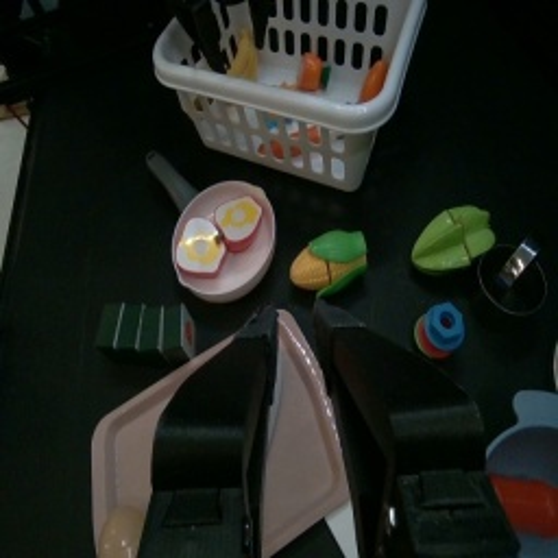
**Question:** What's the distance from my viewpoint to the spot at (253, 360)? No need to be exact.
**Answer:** 10 cm.

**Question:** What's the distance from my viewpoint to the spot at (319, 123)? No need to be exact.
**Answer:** 33 cm.

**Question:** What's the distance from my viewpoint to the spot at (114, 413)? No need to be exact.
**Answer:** 33 cm.

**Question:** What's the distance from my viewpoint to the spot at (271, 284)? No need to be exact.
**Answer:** 38 cm.

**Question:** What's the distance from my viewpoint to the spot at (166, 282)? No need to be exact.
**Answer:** 40 cm.

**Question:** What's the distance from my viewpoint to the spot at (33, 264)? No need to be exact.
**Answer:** 45 cm.

